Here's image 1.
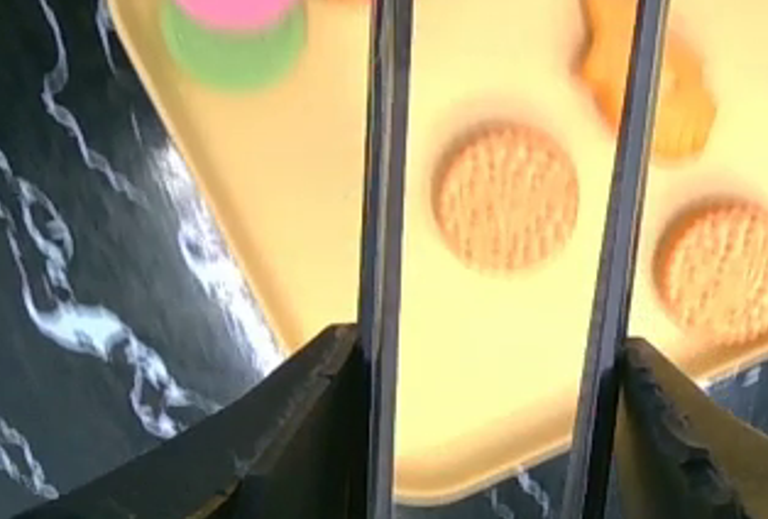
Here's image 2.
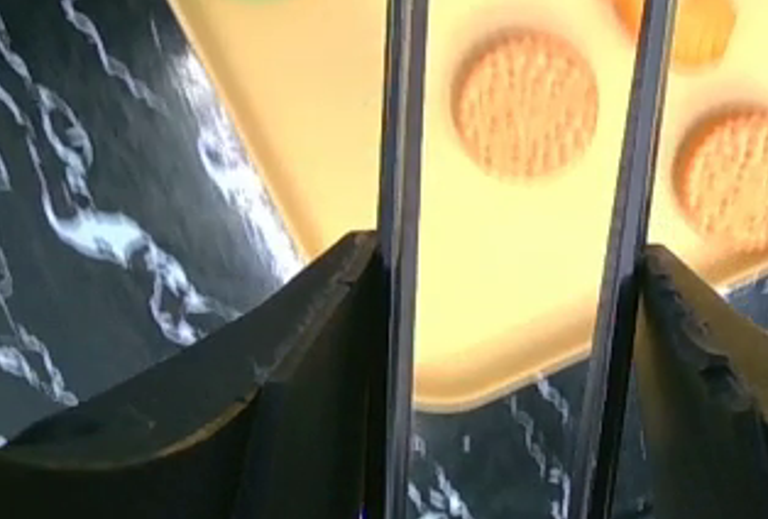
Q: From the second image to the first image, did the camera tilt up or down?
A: up
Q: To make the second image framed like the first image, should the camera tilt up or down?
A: up
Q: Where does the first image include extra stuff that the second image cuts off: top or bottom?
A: top
